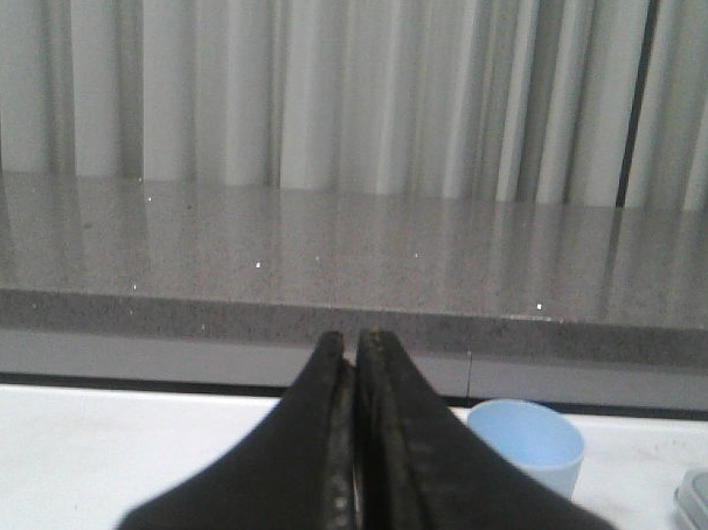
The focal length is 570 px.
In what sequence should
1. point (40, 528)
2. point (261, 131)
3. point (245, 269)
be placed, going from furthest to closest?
point (261, 131), point (245, 269), point (40, 528)

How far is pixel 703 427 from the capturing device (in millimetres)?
548

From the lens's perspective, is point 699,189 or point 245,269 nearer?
point 245,269

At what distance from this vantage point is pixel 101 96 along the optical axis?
1052 mm

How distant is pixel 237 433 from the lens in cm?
50.4

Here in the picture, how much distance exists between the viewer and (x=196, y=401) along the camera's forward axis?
0.552m

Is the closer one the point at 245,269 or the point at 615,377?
the point at 615,377

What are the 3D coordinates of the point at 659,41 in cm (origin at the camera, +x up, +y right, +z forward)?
(40.2, 54.9, 101.8)

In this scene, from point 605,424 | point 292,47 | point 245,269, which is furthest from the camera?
point 292,47

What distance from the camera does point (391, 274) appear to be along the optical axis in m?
0.637

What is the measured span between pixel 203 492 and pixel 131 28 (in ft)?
3.752

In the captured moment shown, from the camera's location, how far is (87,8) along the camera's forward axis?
39.64 inches

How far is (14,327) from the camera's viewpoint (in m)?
0.553

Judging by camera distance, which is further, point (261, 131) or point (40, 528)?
point (261, 131)

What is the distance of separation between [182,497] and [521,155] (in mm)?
1060

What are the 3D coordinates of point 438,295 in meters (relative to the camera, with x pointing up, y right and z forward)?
(-0.031, 0.086, 0.578)

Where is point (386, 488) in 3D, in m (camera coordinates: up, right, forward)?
(-0.028, 0.004, 0.074)

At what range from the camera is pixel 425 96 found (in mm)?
1032

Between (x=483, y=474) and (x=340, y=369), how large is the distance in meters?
0.044

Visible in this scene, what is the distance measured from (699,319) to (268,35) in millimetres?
830

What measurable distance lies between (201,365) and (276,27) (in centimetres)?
70.9

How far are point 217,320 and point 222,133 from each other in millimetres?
625

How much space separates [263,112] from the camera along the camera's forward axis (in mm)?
1072
